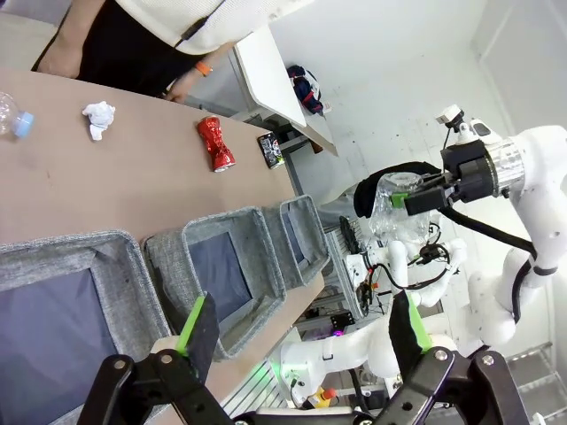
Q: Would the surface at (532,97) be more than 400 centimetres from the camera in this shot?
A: no
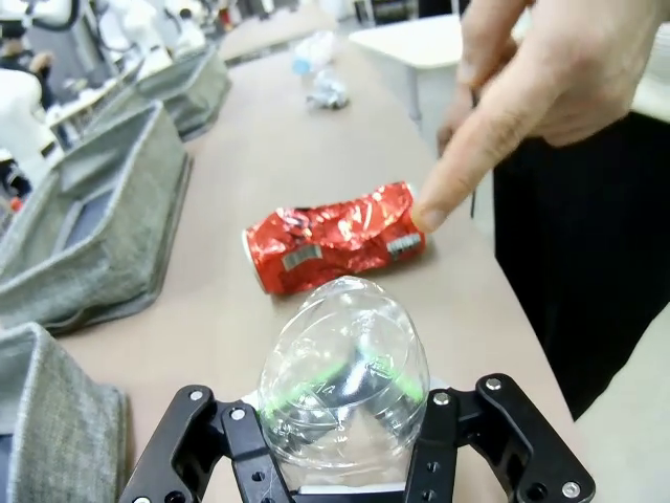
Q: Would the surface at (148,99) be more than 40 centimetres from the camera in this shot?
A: yes
